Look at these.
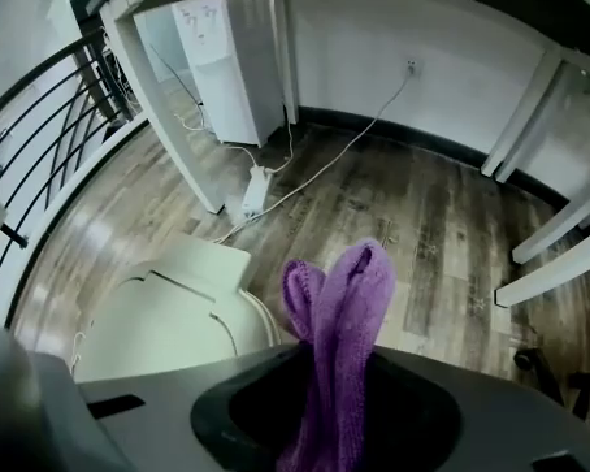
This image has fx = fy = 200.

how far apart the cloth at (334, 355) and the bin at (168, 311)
Approx. 6.0 inches.
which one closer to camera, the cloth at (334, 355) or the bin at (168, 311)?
The cloth.
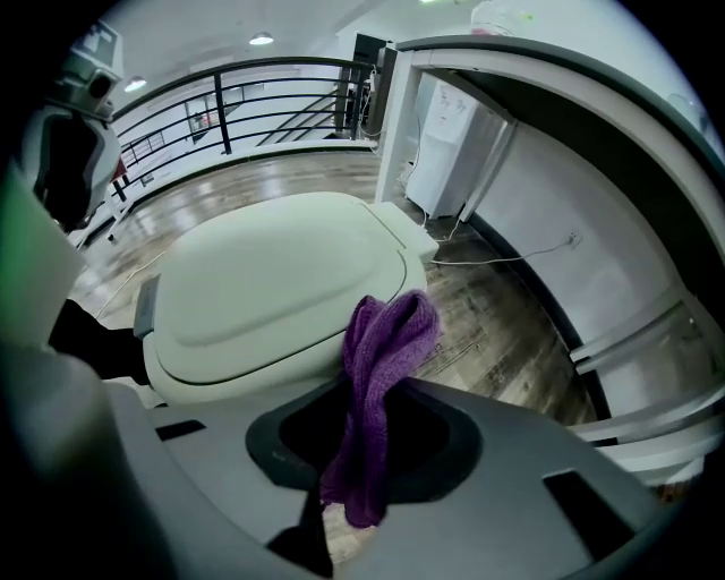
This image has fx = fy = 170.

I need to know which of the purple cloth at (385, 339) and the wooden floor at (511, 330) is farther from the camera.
The wooden floor.
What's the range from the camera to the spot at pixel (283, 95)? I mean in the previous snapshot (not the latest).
Approx. 38.2 inches.
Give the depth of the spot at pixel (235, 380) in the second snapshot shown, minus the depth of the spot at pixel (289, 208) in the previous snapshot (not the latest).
-26.1 inches.
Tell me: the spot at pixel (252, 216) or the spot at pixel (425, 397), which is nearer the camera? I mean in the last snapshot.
The spot at pixel (425, 397).
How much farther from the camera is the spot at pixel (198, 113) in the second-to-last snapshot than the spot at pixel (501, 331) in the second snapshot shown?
34.3 inches.
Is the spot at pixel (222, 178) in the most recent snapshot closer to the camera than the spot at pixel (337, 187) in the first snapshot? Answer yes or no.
No.
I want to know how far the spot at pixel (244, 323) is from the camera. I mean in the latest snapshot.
Approx. 3.9 inches.
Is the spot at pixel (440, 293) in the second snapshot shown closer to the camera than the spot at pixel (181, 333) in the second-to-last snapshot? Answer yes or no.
No.
